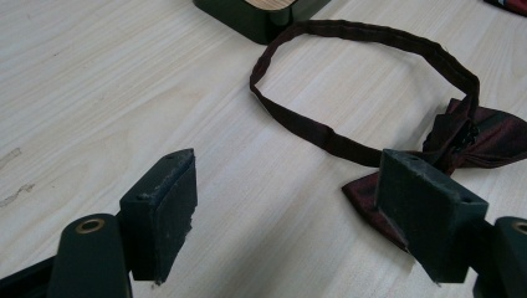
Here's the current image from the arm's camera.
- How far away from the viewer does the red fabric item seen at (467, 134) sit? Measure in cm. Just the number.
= 14.9
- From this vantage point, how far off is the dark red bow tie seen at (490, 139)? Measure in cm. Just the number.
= 16.4
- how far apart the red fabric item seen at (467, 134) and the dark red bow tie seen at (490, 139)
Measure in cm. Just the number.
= 2.9
